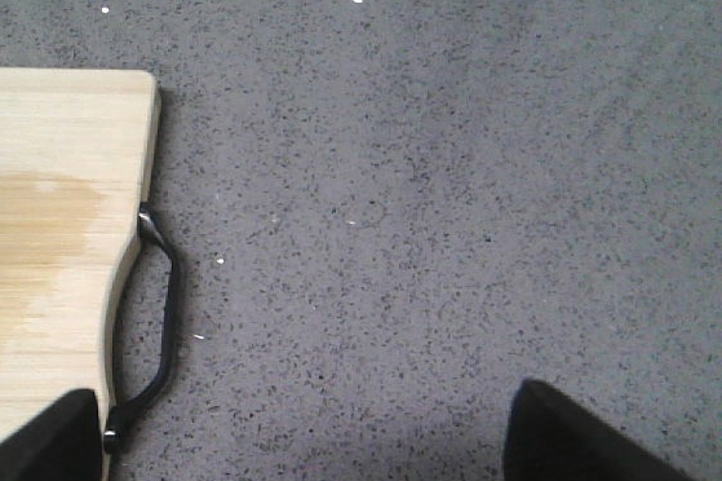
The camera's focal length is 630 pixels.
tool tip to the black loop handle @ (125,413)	15.5 centimeters
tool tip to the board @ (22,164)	24.3 centimeters
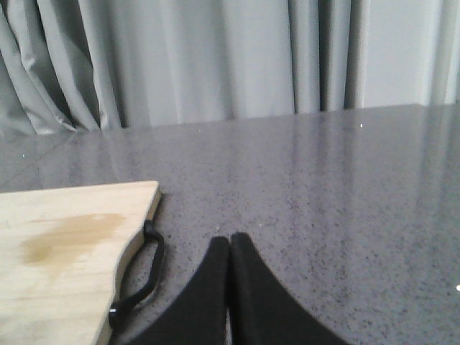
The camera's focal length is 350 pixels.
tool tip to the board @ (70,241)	21.6 centimeters
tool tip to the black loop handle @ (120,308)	13.5 centimeters
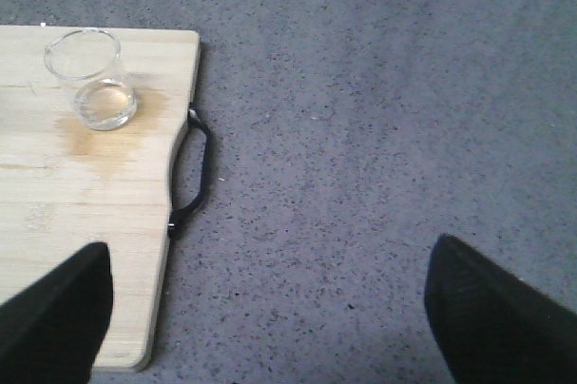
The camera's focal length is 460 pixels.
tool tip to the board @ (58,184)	25.6 centimeters
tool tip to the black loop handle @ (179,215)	21.1 centimeters
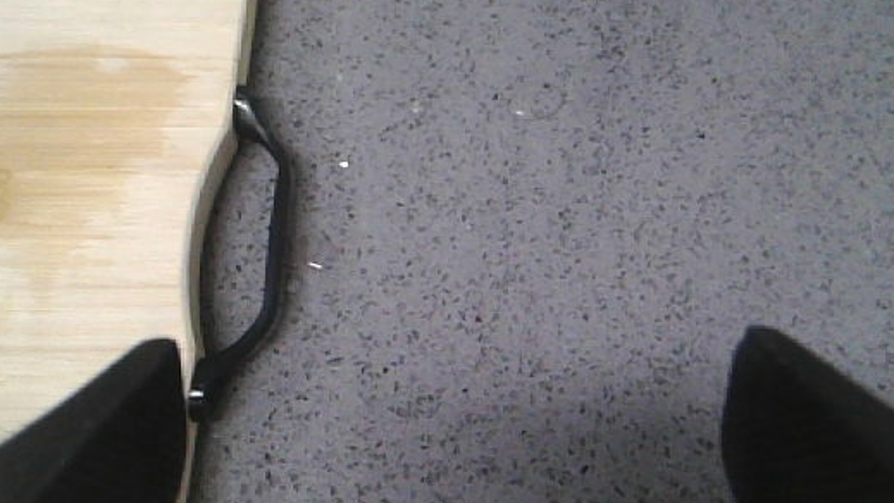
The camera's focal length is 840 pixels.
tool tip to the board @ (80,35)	24.2 centimeters
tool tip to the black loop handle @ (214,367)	15.4 centimeters
